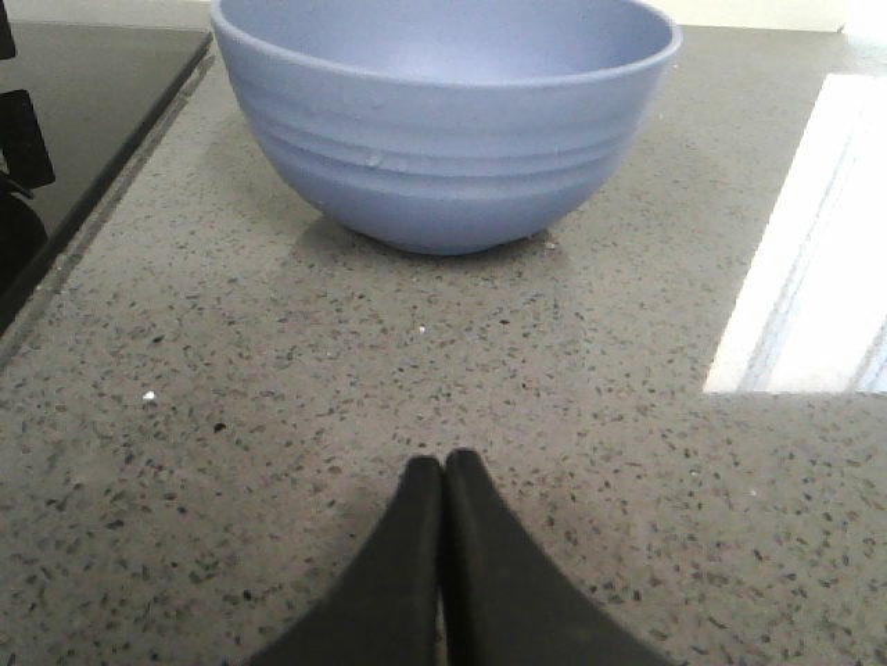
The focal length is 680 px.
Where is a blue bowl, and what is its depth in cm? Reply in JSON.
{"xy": [444, 120], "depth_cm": 17.3}
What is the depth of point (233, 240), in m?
0.240
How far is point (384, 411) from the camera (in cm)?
17.8
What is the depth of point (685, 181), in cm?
30.7
